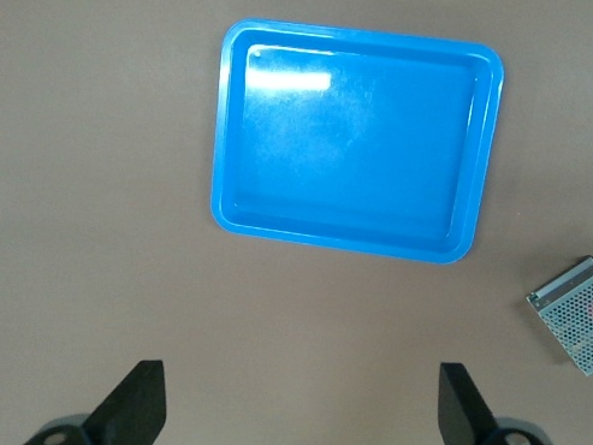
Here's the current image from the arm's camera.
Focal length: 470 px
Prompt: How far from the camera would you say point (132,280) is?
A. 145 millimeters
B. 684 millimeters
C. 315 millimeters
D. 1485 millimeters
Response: B

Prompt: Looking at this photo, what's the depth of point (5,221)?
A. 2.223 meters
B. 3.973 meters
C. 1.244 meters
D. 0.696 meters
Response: D

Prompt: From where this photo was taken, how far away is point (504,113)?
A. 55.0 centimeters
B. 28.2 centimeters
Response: A

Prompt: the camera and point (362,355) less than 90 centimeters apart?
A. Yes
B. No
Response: A

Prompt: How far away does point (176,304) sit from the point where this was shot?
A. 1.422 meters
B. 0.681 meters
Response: B

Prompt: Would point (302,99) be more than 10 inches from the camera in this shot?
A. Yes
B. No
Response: A

